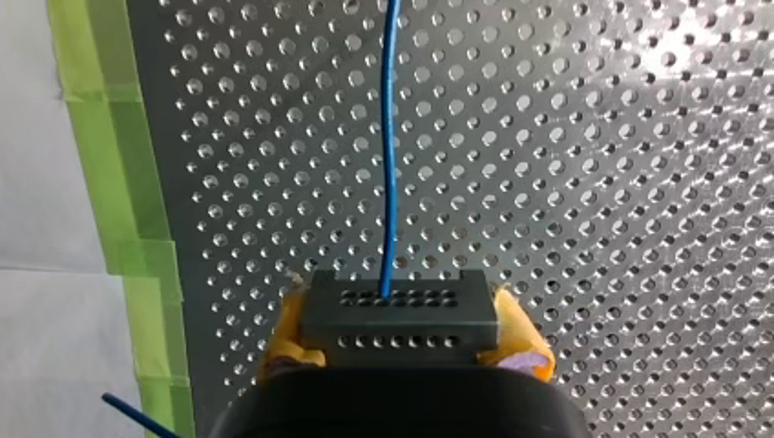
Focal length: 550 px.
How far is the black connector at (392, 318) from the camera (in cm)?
11.8
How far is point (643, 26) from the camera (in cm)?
31.1
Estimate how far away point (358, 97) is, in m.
0.334
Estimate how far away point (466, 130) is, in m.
0.336
